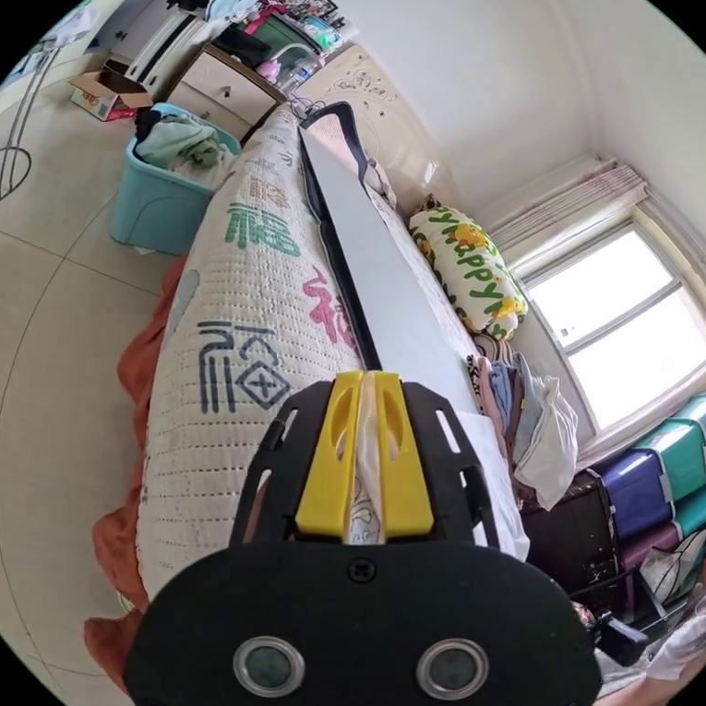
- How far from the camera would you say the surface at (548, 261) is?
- 195.1 cm.
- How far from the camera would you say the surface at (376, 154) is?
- 169.2 cm.
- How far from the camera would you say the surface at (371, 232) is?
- 66.3 cm.
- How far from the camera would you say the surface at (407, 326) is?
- 46.9 cm.
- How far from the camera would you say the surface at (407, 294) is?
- 60.7 cm.
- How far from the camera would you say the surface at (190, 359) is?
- 16.7 cm.
